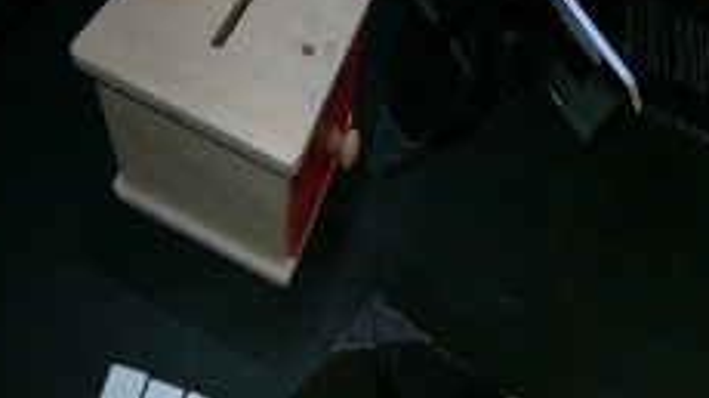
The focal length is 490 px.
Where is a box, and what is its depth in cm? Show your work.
Pixel: (229, 69)
Edges: (95, 19), (315, 130)
Apparent size = √((315 - 95)² + (130 - 19)²) = 246 px
Actual size ≈ 14.9 cm
Distance = focal length · actual size / apparent size = 490 · 14.9 / 246 = 29.7 cm
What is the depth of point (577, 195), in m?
0.465
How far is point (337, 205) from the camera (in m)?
0.412
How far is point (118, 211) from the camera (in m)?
0.375
